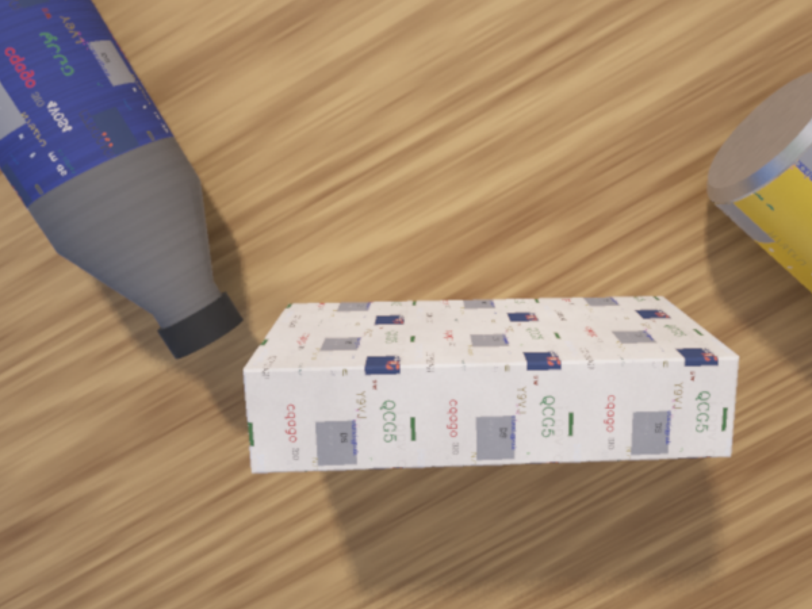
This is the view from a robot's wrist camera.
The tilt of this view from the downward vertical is 14 degrees.
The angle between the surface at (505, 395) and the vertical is 90 degrees.
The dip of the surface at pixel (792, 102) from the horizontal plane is 90 degrees.
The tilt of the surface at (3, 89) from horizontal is 4 degrees.
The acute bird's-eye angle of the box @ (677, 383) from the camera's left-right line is 2 degrees.
